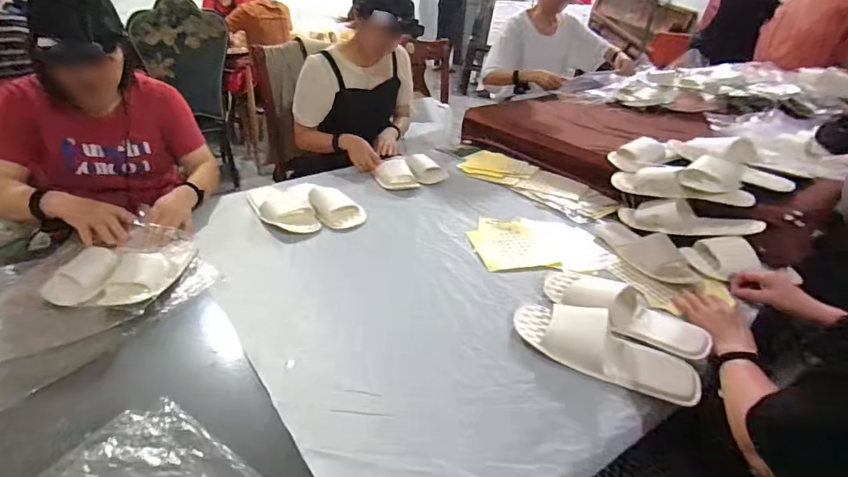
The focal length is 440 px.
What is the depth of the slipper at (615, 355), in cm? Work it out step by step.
Opposite edges: (514, 311), (701, 387)
True size parallel to the image plane ≈ 32.1 cm
Size in pixels = sqrt((701 - 514)^2 + (387 - 311)^2) = 202 px
Depth = focal length * true size / size in pixels = 440 * 32.1 / 202 = 69.9 cm
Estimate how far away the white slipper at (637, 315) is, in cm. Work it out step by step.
Opposite edges: (549, 273), (709, 352)
True size parallel to the image plane ≈ 31.5 cm
Size in pixels = sqrt((709 - 549)^2 + (352 - 273)^2) = 178 px
Depth = focal length * true size / size in pixels = 440 * 31.5 / 178 = 77.9 cm
